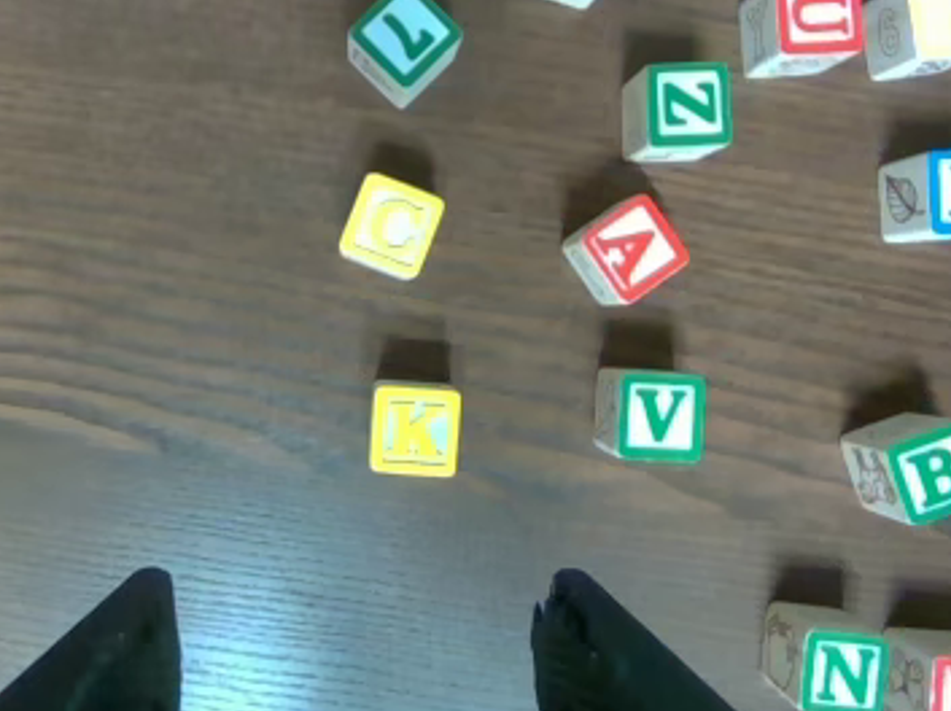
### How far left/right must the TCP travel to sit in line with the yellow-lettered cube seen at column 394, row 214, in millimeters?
Right: 16 millimeters.

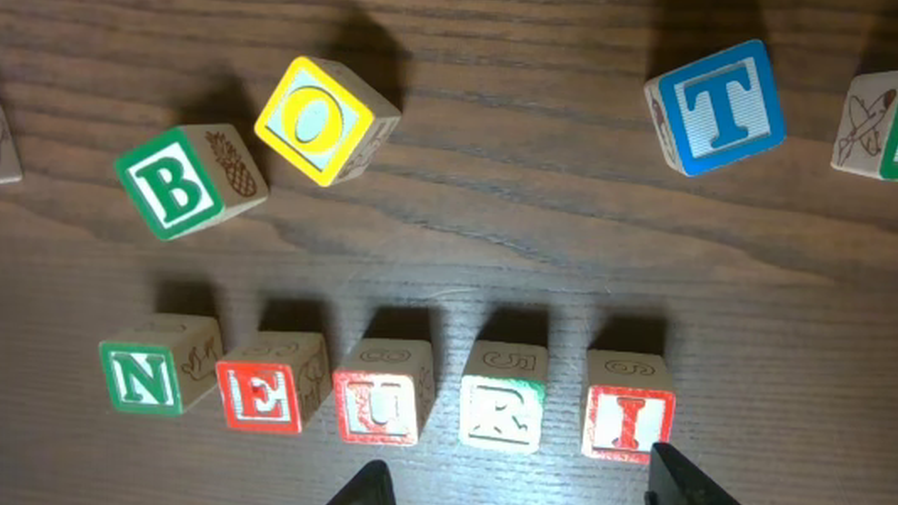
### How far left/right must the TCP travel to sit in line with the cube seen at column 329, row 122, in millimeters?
Left: 55 millimeters.

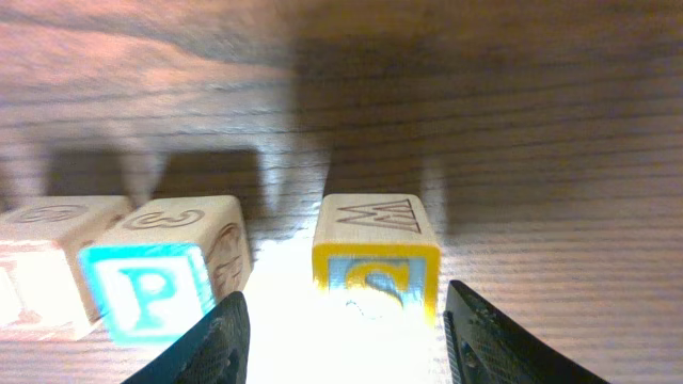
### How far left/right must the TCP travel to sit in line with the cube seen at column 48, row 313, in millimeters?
Left: 76 millimeters.

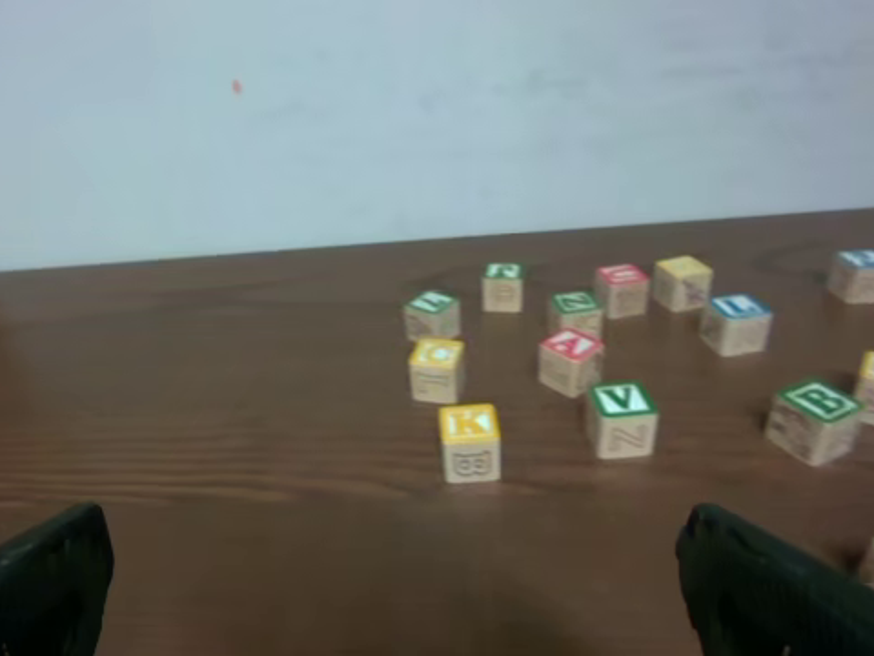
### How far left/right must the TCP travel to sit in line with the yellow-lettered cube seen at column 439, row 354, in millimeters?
Right: 33 millimeters.

